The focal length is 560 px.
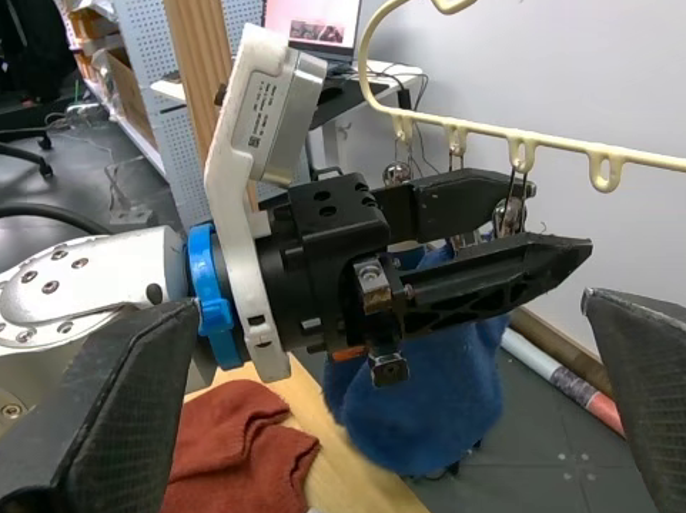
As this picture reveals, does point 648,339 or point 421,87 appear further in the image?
point 421,87

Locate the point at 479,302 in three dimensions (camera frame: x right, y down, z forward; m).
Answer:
(0.046, 0.015, 0.186)

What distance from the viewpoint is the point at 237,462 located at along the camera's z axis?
1.231 ft

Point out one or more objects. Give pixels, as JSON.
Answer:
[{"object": "blue sock", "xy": [418, 396]}]

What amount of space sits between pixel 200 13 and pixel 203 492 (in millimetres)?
333

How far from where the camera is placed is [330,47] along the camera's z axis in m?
1.217

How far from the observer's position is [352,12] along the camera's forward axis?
3.781ft

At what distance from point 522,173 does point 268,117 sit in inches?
4.66

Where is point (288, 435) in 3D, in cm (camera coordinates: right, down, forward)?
(-3.9, 12.8, 40.0)

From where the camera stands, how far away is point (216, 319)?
0.585ft

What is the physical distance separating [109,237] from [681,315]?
0.177 metres

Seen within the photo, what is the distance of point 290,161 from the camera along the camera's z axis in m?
0.171

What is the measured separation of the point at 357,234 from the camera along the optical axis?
17.3cm

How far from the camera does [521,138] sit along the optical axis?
23.4 cm

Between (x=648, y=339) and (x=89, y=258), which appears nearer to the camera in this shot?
(x=648, y=339)

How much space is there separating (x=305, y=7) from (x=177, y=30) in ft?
3.046

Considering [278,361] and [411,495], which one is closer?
[278,361]

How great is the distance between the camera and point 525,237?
189 millimetres
